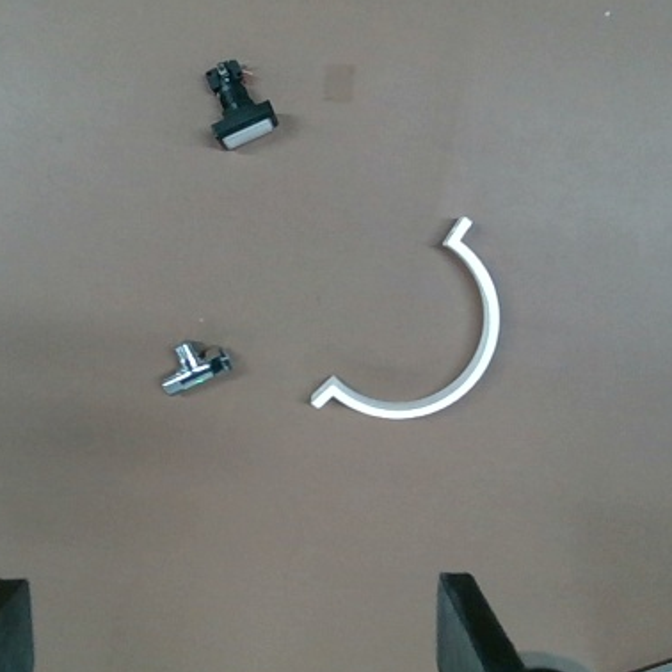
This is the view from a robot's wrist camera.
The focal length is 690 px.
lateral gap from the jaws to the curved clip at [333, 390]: Right: 0.052m.
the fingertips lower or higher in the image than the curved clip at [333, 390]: Lower.
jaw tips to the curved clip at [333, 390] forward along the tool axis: 0.401m.
